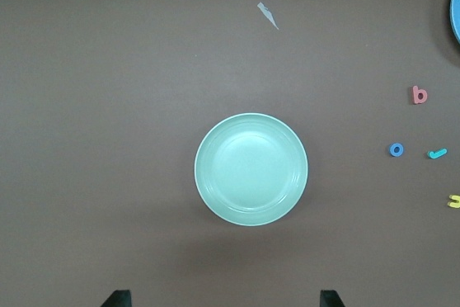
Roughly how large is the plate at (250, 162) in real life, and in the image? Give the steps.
True span ≈ 19.6 cm
Opposite edges: (194, 169), (307, 169)
Span in the image = 307 − 194 = 113 px
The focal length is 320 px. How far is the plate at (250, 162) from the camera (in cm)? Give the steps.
Depth = focal length × true span / span in the image = 320 × 19.6 / 113 = 55.5 cm
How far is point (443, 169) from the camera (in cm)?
59.9
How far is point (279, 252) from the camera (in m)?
0.605
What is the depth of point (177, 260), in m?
0.597
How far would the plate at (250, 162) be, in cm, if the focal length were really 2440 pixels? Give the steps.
Depth = focal length × true span / span in the image = 2440 × 19.6 / 113 = 423.2 cm
